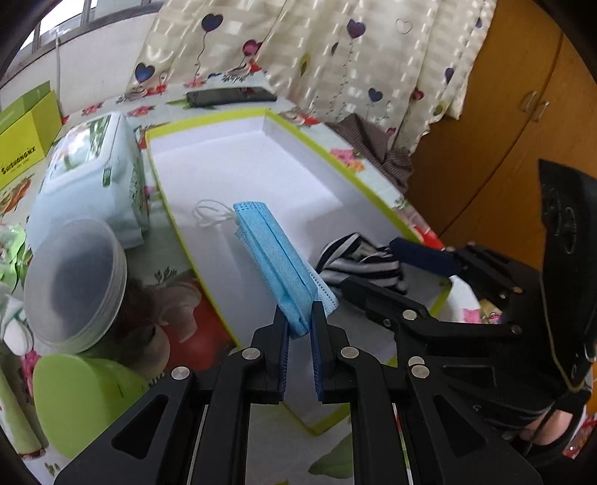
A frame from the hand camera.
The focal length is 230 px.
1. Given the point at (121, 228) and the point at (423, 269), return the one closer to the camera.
The point at (121, 228).
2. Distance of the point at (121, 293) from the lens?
8 cm.
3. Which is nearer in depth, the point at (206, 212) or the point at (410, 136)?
The point at (206, 212).
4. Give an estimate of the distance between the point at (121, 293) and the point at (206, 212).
11 cm.
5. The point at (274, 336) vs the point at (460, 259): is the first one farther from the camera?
No.
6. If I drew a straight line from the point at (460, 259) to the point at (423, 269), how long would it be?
4 cm.
